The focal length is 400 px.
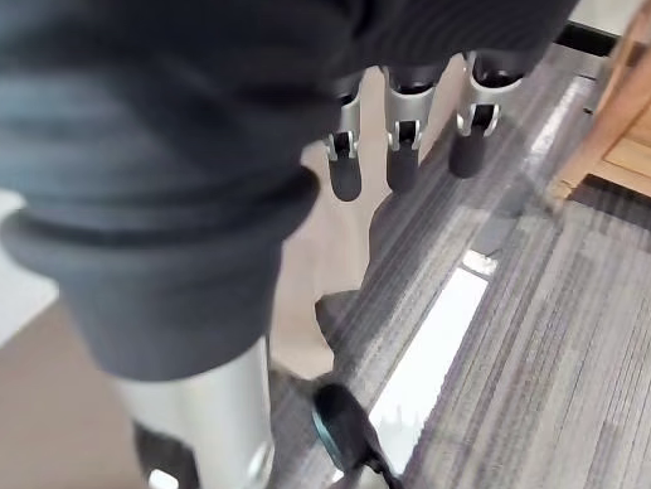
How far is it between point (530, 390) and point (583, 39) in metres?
0.747

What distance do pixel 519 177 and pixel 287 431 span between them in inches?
24.03

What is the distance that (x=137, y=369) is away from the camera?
69mm

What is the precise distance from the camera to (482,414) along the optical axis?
587 millimetres

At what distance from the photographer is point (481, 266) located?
0.684 metres

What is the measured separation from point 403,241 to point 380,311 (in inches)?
5.37

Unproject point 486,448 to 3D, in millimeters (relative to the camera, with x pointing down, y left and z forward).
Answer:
(292, -231, 571)

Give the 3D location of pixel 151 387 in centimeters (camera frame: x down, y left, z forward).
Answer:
(2.6, 3.1, 7.1)

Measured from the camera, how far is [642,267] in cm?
67.1

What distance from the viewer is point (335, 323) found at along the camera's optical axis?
65.4 cm

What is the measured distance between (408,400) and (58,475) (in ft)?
1.533

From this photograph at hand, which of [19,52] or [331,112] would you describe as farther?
[331,112]

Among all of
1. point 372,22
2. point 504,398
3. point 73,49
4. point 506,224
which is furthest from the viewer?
point 506,224

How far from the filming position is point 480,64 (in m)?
0.115

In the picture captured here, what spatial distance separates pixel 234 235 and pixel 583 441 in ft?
2.278

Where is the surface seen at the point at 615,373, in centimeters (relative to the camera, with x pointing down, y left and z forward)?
(19.5, -43.7, 60.4)

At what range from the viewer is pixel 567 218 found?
71.4 centimetres

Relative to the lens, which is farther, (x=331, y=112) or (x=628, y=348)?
(x=628, y=348)

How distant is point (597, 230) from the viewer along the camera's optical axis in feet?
2.304

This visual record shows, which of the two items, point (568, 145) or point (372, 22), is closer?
point (372, 22)

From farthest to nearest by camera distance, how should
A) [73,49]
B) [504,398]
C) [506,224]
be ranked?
[506,224], [504,398], [73,49]

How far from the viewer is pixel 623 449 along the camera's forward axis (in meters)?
0.562
